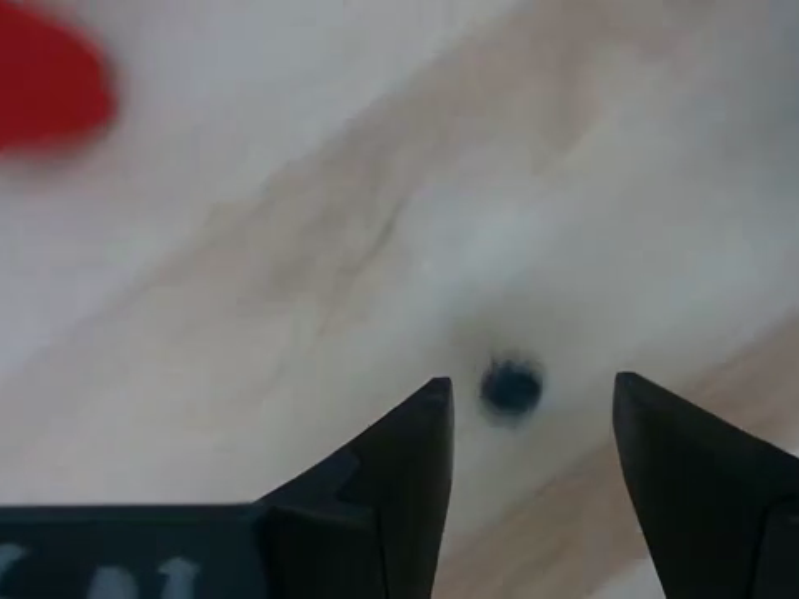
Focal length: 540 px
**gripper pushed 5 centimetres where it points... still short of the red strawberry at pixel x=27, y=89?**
no

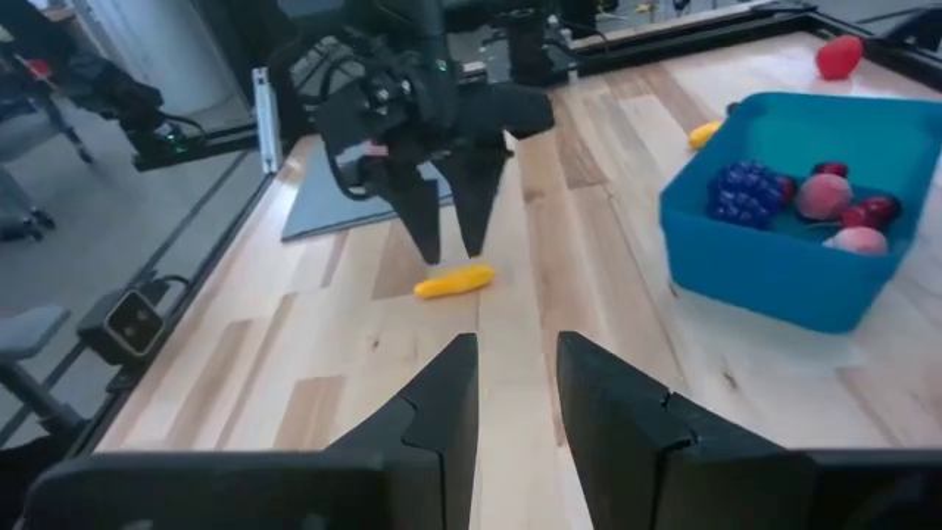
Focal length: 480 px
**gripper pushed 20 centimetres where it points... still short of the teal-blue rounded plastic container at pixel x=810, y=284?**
no

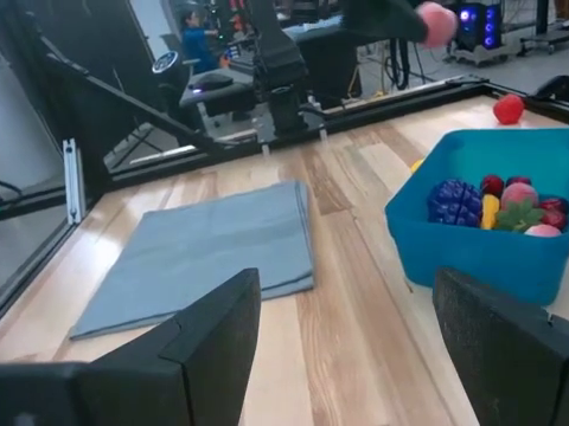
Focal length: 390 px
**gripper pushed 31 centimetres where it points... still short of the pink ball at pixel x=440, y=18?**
no

